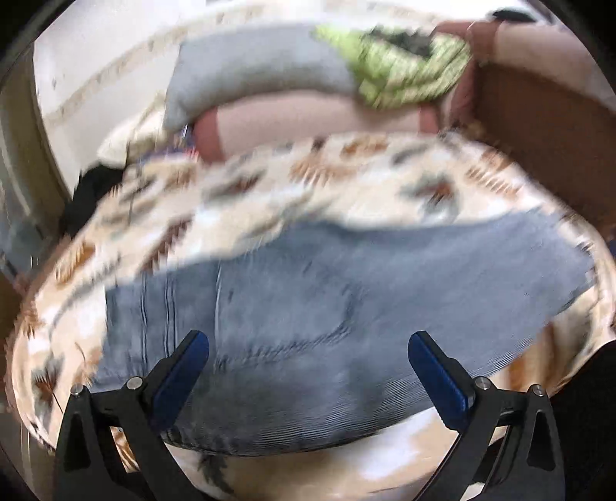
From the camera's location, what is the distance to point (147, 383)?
0.060 m

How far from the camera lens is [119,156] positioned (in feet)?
1.742

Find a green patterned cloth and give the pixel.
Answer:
[400,69]

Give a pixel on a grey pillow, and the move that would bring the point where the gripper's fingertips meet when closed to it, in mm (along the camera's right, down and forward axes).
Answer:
(253, 73), offset (-149, -569, 356)

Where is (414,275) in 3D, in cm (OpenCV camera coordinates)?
(11.1, 1.1, 22.7)

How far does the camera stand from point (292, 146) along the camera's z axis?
60.7 cm

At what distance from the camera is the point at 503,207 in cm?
31.9

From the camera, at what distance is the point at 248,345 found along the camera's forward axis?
6.61 inches

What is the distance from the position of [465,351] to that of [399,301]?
0.257 ft

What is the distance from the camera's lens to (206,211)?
1.294 feet

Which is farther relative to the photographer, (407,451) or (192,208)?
(192,208)

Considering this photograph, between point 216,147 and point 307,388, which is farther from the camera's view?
point 216,147

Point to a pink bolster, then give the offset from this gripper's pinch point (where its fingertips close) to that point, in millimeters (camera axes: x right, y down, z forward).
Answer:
[316, 119], offset (27, -458, 465)

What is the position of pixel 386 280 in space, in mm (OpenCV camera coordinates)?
(80, 16, 227)

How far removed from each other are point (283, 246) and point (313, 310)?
4.03 inches

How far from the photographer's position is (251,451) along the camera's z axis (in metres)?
0.107

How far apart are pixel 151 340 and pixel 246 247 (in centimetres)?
17.7

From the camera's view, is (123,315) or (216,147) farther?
(216,147)

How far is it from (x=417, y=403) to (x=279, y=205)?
0.336 m

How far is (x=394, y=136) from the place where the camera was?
0.610 meters
